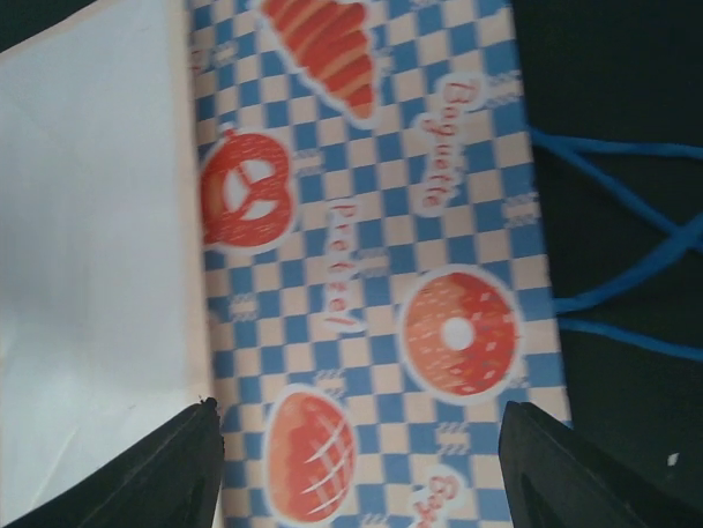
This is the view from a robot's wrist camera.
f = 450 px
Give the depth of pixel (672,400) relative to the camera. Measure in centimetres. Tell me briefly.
Pixel (672,400) appears at a camera distance of 16.5 centimeters.
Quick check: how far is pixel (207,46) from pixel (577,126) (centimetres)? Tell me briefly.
The distance of pixel (207,46) from pixel (577,126) is about 16.8 centimeters.
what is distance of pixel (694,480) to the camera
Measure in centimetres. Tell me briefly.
Pixel (694,480) appears at a camera distance of 16.1 centimeters.
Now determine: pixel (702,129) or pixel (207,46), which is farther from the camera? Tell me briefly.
Ranking pixel (702,129) and pixel (207,46) by depth, the farther comes out as pixel (207,46).
